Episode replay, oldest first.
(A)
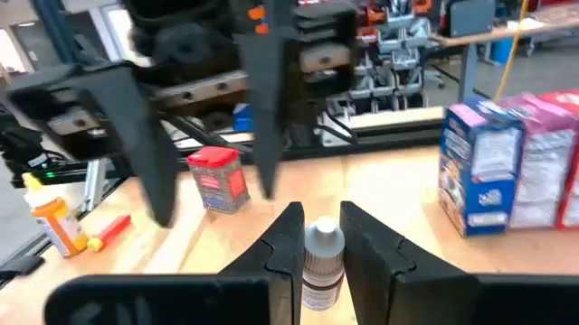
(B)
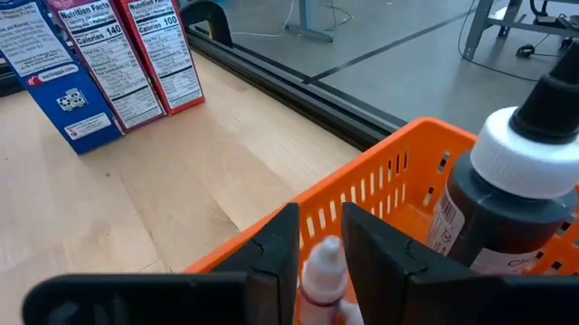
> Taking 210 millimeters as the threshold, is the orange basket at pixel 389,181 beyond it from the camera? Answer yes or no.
No.
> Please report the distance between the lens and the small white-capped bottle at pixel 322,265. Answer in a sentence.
From the lens, the small white-capped bottle at pixel 322,265 is about 102 millimeters away.
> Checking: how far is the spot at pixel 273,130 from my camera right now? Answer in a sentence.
From the lens, the spot at pixel 273,130 is about 262 millimeters away.
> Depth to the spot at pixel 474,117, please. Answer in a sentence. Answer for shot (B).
Along the camera's viewing axis, the spot at pixel 474,117 is 1662 millimeters out.
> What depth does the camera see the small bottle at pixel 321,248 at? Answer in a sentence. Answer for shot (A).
The small bottle at pixel 321,248 has a depth from the camera of 92 millimeters.
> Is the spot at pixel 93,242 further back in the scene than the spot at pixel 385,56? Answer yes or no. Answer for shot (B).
No.
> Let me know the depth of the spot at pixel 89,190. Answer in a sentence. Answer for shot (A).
The distance from the camera to the spot at pixel 89,190 is 505 millimeters.
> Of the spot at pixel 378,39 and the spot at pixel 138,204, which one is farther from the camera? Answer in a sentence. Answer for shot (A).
Of the spot at pixel 138,204 and the spot at pixel 378,39, the camera is farther from the spot at pixel 378,39.
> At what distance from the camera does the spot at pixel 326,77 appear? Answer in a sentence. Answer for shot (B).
The spot at pixel 326,77 has a depth from the camera of 2171 millimeters.
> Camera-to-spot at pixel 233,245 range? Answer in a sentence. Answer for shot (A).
From the lens, the spot at pixel 233,245 is about 354 millimeters away.
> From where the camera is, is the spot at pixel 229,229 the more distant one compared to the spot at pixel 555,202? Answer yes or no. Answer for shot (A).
Yes.
